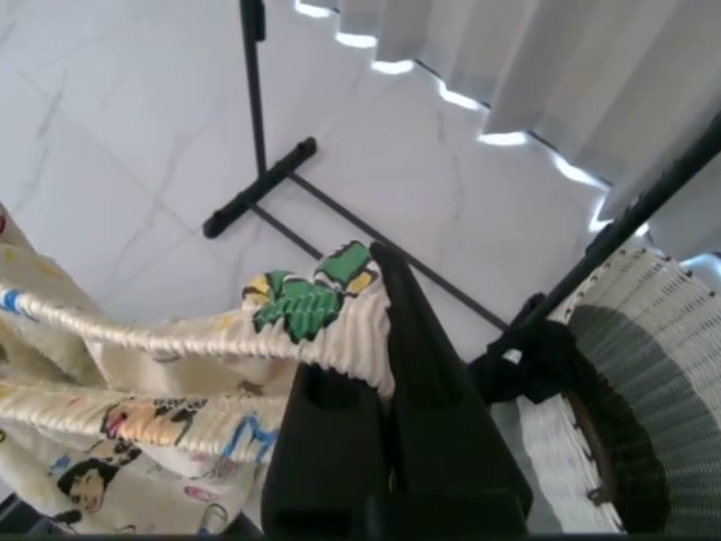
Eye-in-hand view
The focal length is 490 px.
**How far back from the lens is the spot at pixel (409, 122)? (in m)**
1.451 meters

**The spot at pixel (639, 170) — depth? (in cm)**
124.3 centimeters

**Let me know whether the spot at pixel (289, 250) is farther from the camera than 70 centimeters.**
yes

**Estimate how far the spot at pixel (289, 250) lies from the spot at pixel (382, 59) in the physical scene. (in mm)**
751 millimeters

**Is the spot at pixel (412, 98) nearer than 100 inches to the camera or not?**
yes

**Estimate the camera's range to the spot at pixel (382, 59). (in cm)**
155.0 centimeters

